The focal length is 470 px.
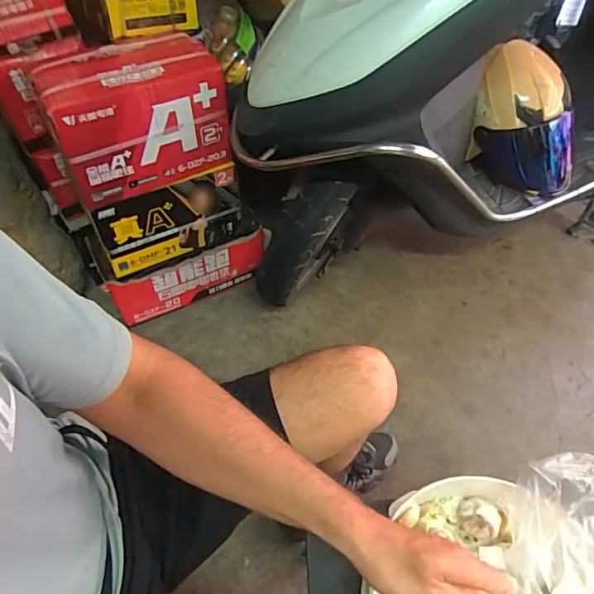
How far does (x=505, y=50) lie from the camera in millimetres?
1057

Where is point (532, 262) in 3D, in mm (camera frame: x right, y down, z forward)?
(703, -103, 1413)

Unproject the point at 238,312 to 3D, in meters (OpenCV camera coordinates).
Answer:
(-0.159, 0.042, 1.285)

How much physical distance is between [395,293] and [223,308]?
18.86 inches

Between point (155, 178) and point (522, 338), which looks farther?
point (522, 338)

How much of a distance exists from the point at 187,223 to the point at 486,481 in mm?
825

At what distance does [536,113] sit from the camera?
1.038 metres

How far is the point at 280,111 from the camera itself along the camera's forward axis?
0.835m

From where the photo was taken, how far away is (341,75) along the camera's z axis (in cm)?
77.0

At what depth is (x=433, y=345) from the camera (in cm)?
121.4

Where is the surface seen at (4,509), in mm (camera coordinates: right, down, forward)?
(-164, 119, 265)

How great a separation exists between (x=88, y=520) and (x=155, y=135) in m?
0.725

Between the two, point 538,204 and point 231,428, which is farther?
point 538,204

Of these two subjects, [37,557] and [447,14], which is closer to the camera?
[37,557]

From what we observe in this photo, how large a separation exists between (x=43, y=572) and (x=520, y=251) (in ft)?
4.777

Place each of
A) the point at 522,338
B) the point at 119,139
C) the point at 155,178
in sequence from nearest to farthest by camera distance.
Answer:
the point at 119,139 → the point at 155,178 → the point at 522,338

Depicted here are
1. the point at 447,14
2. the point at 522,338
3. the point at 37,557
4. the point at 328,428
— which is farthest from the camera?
the point at 522,338

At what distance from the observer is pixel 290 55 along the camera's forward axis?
2.723ft

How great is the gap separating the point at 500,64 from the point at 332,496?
104.5 cm

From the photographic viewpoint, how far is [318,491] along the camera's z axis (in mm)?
394

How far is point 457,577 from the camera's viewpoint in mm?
375

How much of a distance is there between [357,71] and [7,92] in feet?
2.328

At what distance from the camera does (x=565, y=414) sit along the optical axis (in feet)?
3.579
